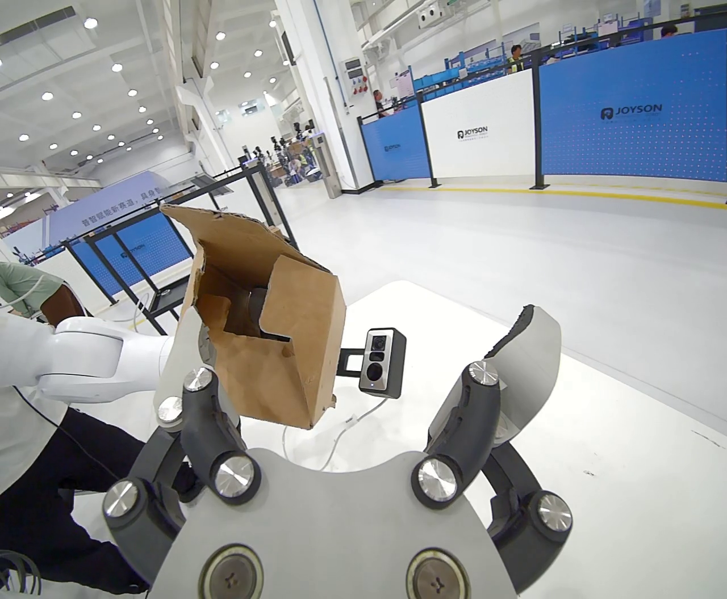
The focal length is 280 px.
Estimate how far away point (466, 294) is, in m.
1.743
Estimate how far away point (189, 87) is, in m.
4.558
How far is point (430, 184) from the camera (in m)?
3.906
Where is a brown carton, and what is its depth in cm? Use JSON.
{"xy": [281, 379], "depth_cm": 14.0}
